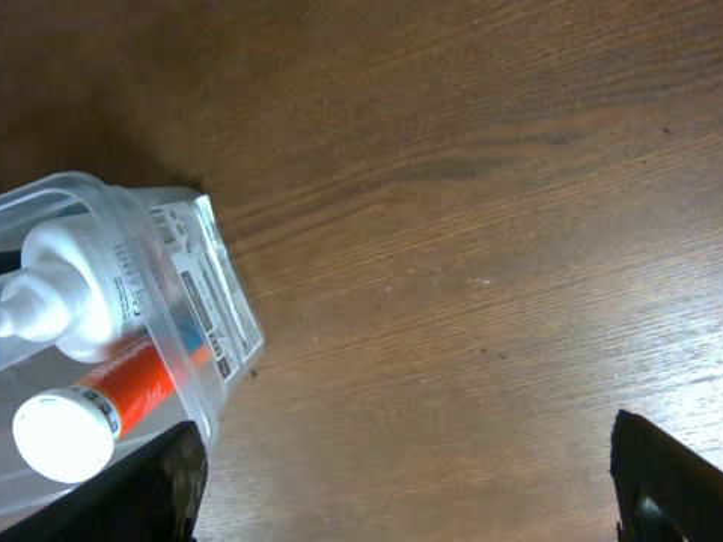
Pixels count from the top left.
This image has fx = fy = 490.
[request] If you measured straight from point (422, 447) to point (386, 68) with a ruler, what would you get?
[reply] Approximately 22.5 centimeters.
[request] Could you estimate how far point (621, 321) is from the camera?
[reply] Approximately 26.4 centimeters.
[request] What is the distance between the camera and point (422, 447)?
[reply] Approximately 30.6 centimeters.
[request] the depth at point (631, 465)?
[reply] Approximately 7.4 centimeters.
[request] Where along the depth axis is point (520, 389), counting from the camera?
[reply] Approximately 28.5 centimeters.
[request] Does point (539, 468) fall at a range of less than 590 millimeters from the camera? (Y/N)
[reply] Y.
